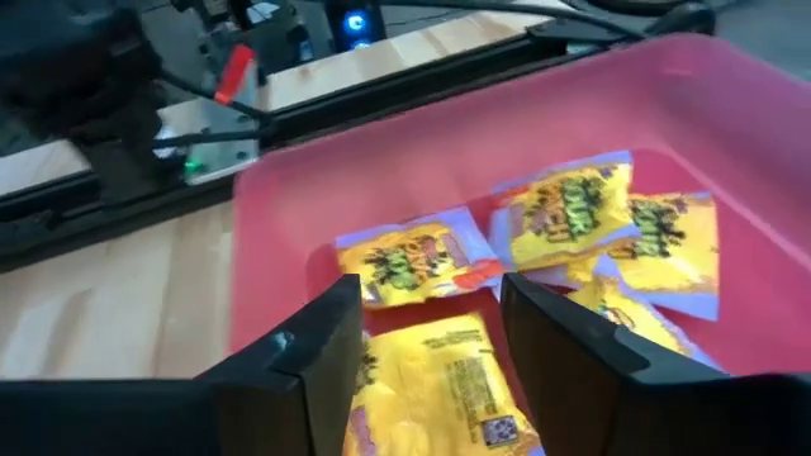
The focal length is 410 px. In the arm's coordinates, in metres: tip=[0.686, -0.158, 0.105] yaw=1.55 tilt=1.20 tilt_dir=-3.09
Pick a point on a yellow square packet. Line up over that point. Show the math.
Yellow square packet: at (437, 381)
Going straight down, the gripper lands at: (469, 430)
Error right in the picture ≈ -0.009 m
Error up in the picture ≈ 0.009 m
Picture right, in the arm's axes = (cos(yaw), sin(yaw)) = (cos(1.55), sin(1.55)) = (0.021, 1.000)
Picture up, in the arm's axes = (-sin(yaw), cos(yaw)) = (-1.000, 0.021)
Move = error right × picture right + error up × picture up = -0.009 × (0.021, 1.000) + 0.009 × (-1.000, 0.021) = (-0.009, -0.009) m
Goal = tip + move = (0.686, -0.158) + (-0.009, -0.009) = (0.677, -0.167) m
Length of the move = √((-0.009)² + (-0.009)²) = 0.013 m
Lined up already (within 0.02 m)? 0.013 < 0.02, so yes
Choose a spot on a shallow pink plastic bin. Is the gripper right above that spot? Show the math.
Shallow pink plastic bin: at (710, 89)
Going straight down, the gripper lands at: (469, 430)
Error right in the picture ≈ 0.146 m
Error up in the picture ≈ 0.138 m
Picture right, in the arm's axes = (cos(yaw), sin(yaw)) = (cos(1.55), sin(1.55)) = (0.021, 1.000)
Picture up, in the arm's axes = (-sin(yaw), cos(yaw)) = (-1.000, 0.021)
Move = error right × picture right + error up × picture up = 0.146 × (0.021, 1.000) + 0.138 × (-1.000, 0.021) = (-0.135, 0.149) m
Goal = tip + move = (0.686, -0.158) + (-0.135, 0.149) = (0.551, -0.009) m
Length of the move = √((-0.135)² + 0.149²) = 0.201 m
Lined up (within 0.02 m)? 0.201 ≥ 0.02, so no
